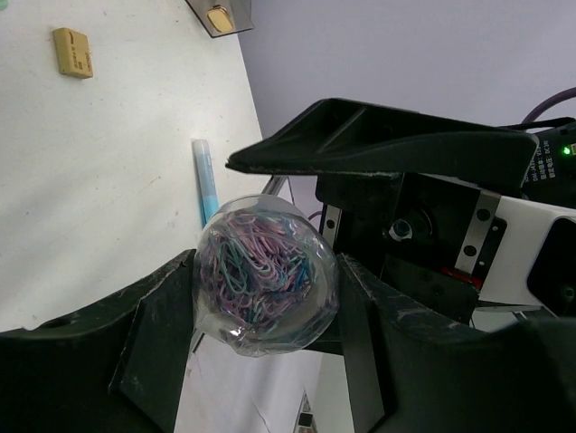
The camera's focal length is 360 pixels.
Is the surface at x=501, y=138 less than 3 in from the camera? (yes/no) no
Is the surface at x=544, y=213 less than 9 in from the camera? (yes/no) yes
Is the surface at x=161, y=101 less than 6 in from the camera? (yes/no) no
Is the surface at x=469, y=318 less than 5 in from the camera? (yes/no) no
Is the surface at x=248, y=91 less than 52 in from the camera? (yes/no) yes
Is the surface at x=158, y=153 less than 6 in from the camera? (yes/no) no
